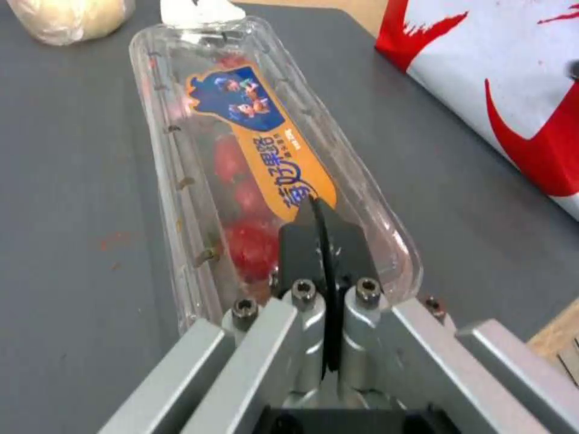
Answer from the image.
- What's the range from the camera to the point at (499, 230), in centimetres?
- 21.6 centimetres
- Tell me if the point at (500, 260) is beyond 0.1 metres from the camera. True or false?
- true
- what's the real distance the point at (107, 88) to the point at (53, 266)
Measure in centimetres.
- 12.5 centimetres
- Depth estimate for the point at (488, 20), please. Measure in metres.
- 0.227 metres
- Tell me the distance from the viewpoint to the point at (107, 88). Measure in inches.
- 8.6 inches
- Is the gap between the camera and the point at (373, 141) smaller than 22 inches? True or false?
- true
